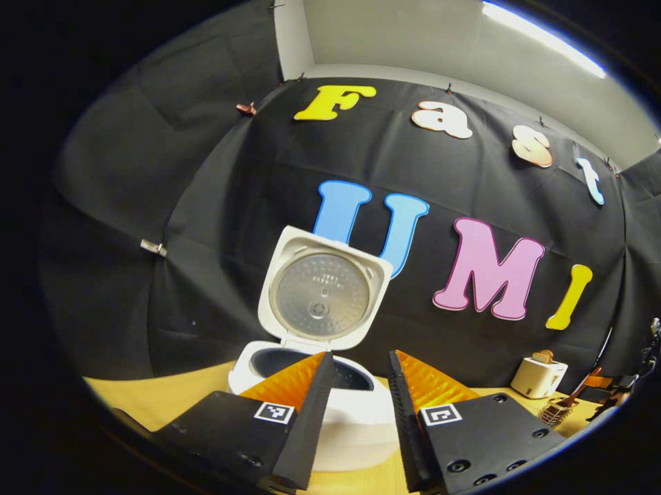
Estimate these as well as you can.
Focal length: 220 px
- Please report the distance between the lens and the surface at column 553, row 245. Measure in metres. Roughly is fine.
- 0.45 m
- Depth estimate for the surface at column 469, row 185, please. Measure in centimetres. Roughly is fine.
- 56 cm
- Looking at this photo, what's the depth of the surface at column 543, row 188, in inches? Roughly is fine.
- 19 in
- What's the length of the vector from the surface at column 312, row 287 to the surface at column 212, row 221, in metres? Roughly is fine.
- 0.53 m
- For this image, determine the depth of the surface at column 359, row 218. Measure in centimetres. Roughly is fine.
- 63 cm
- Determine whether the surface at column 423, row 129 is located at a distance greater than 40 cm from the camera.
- yes
